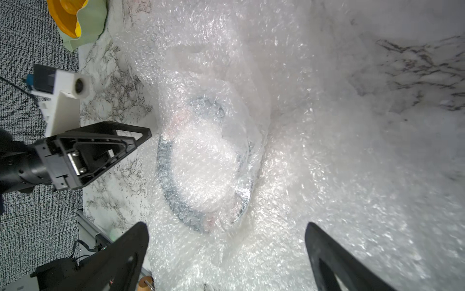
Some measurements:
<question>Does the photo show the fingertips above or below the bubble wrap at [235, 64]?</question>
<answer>below</answer>
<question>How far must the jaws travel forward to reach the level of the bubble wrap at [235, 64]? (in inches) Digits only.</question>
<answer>7.2</answer>
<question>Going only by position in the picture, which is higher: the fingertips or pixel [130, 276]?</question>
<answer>the fingertips</answer>
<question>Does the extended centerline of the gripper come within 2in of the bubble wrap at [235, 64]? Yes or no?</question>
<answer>no</answer>
